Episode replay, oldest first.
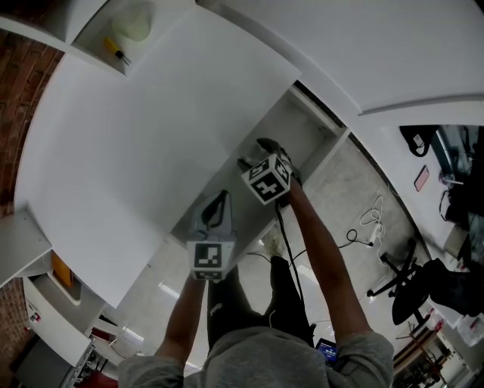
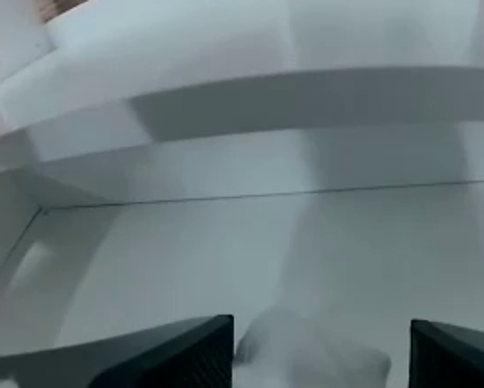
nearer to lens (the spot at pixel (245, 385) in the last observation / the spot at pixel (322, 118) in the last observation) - the spot at pixel (322, 118) in the last observation
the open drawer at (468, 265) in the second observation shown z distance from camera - 121 mm
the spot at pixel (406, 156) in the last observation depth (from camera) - 157 mm
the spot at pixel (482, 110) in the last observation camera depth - 47 mm
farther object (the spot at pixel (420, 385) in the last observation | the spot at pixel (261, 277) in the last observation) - the spot at pixel (261, 277) in the last observation
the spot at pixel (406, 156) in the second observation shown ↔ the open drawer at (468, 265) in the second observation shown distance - 84 mm
